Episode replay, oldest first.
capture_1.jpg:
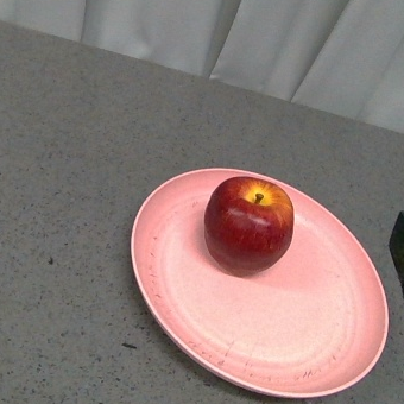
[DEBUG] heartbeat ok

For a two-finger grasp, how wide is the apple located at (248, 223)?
A grasp on the apple located at (248, 223) requires a jaw opening of about 72 mm.
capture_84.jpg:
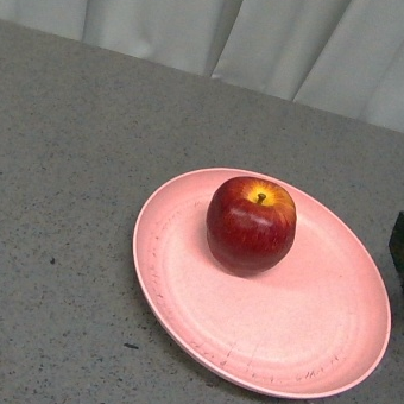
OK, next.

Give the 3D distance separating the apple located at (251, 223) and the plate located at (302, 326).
The straight-line distance between the apple located at (251, 223) and the plate located at (302, 326) is 100 mm.
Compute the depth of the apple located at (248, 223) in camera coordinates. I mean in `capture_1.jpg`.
Relative to the camera, the apple located at (248, 223) sits at a depth of 377 mm.
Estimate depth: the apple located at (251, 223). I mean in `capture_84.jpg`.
The apple located at (251, 223) is at a depth of 376 mm.
